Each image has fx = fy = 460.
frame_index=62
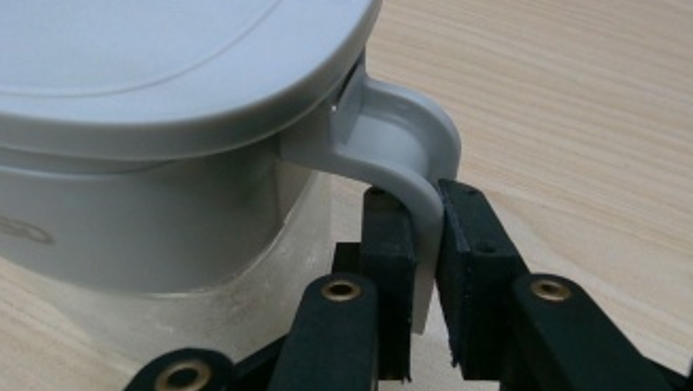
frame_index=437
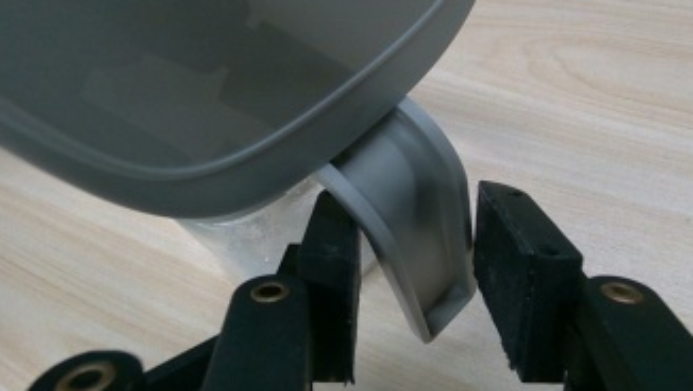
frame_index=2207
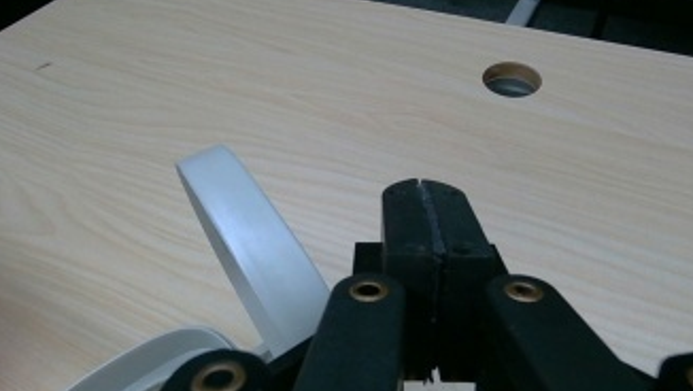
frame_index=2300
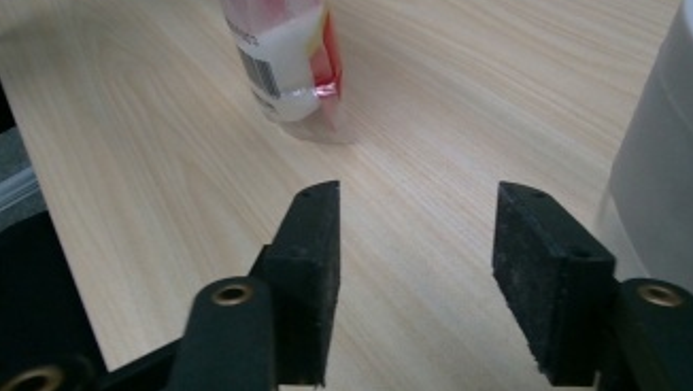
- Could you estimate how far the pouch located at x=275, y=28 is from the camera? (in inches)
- 7.0 inches
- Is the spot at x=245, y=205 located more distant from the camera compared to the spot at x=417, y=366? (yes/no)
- yes
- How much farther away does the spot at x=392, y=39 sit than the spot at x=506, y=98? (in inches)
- 1.8 inches
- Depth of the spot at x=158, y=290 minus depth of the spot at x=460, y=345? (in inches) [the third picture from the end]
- 1.4 inches
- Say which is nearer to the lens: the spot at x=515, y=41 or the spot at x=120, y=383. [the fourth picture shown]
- the spot at x=120, y=383
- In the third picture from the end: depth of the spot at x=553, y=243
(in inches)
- 3.0 inches
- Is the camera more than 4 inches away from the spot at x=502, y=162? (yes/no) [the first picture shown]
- yes
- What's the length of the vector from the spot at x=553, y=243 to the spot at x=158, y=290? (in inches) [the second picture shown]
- 6.0 inches
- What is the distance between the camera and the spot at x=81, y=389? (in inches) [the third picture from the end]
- 2.3 inches
